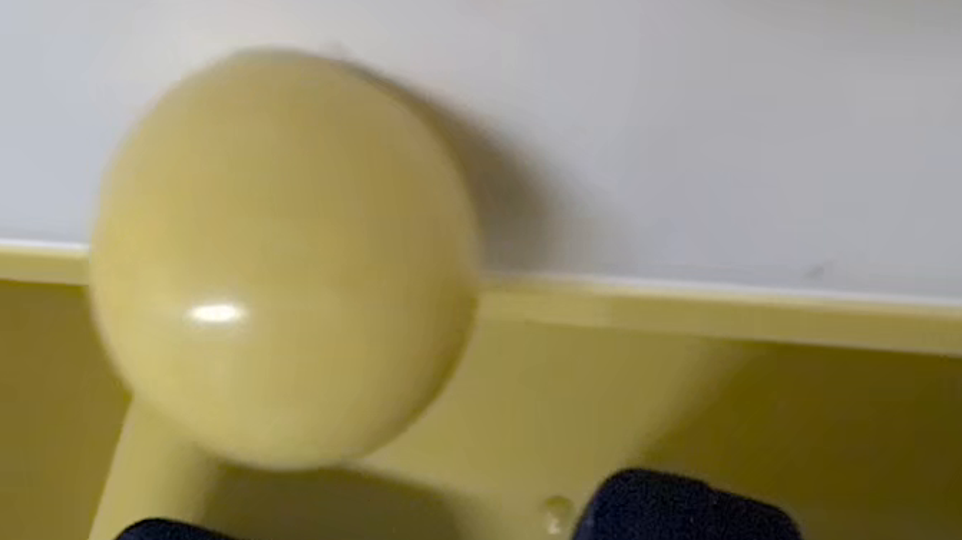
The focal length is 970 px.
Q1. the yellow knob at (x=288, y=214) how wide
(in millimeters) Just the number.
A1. 27

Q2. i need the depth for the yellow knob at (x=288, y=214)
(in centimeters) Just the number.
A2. 6.4

